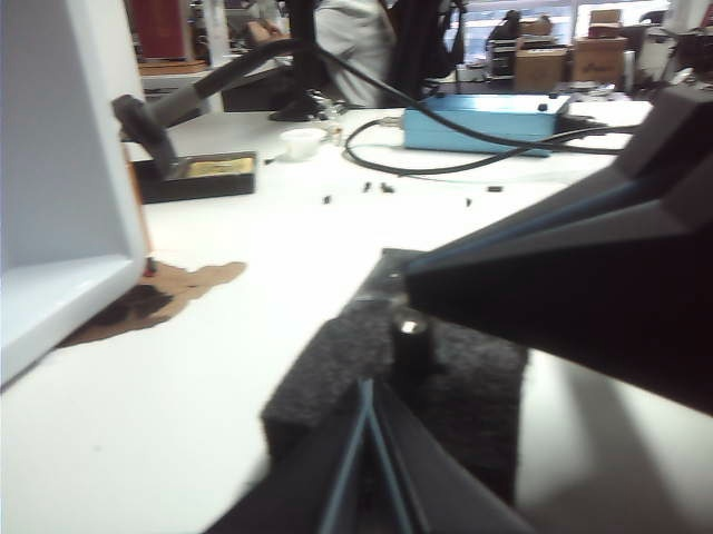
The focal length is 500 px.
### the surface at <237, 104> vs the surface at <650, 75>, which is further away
surface at <650, 75>

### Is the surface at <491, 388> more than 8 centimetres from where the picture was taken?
yes

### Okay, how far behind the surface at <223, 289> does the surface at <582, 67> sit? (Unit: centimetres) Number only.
467.8

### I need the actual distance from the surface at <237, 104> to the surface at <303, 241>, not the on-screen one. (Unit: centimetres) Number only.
122.2

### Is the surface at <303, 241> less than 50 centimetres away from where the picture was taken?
yes

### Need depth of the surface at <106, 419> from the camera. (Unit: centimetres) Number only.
19.0

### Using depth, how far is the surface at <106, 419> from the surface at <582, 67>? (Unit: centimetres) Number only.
561.4

